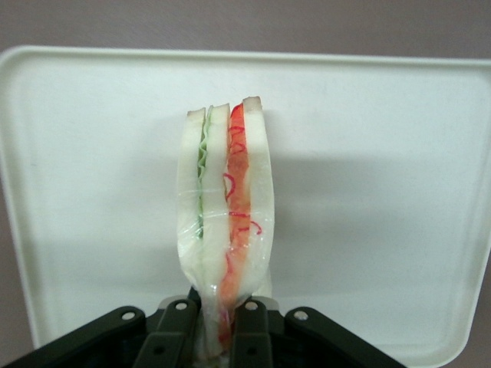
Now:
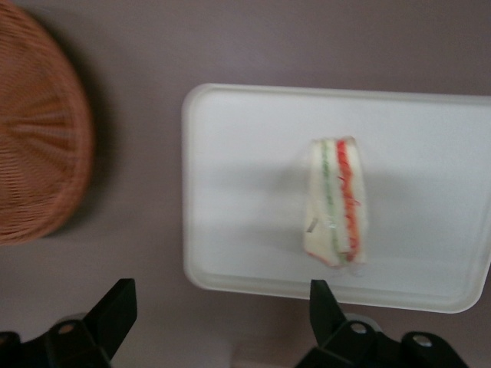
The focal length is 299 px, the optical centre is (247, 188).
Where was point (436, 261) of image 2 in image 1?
[406, 299]
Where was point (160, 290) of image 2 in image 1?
out of view
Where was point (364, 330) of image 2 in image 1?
on the gripper
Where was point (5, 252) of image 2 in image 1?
out of view
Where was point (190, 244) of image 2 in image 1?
[44, 310]
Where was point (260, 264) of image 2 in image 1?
hidden
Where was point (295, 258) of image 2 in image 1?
hidden
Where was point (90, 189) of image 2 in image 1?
out of view
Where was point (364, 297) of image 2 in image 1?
hidden
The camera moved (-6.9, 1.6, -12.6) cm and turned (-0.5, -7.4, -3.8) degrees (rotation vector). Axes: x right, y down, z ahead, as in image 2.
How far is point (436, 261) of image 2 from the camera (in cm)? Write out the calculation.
Same point in image 1: (406, 299)
Lens distortion: small
With the camera's turn undone = (406, 299) rotated by (0.5, 7.4, 3.8) degrees = (450, 317)
Parallax in y = 317 - 261 = 56 px
Pixels from centre = 317 - 188 = 129 px
Depth = (focal length × move down - pixels from centre × move ahead) / parallax = (299 × 1.6 - 129 × (-12.6)) / 56 = (478.4 - (-1625.4)) / 56 = 2103.8 / 56 = 37.6 cm
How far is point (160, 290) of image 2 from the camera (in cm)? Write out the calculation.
Same point in image 1: out of view, so can't triangulate
Depth ≈ 42.7 cm
